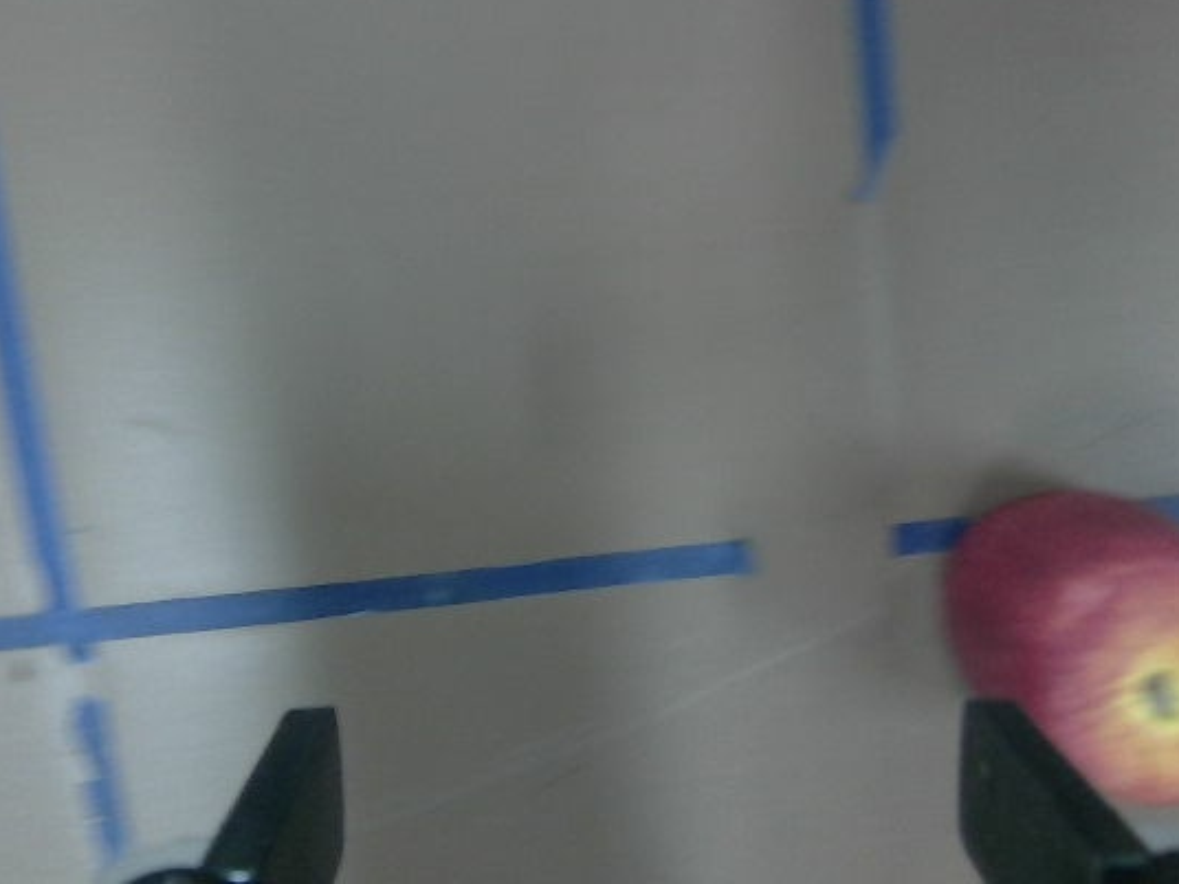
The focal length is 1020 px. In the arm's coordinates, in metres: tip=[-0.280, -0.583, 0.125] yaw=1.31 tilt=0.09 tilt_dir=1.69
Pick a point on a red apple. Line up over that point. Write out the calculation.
Red apple: pixel (1094, 614)
Going straight down, the gripper lands at: (574, 523)
Gap right in the image ≈ 0.121 m
Gap up in the image ≈ -0.013 m
Image right, in the arm's axes = (cos(yaw), sin(yaw)) = (cos(1.31), sin(1.31)) = (0.258, 0.966)
Image up, in the arm's axes = (-sin(yaw), cos(yaw)) = (-0.966, 0.258)
Move = gap right · image right + gap up · image up = 0.121 · (0.258, 0.966) + (-0.013) · (-0.966, 0.258) = (0.044, 0.114) m
New position = tip + move = (-0.280, -0.583) + (0.044, 0.114) = (-0.236, -0.469) m
Distance to move = √(0.044² + 0.114²) = 0.122 m
Lined up before the move (within 0.02 m)? 0.122 ≥ 0.02, so no
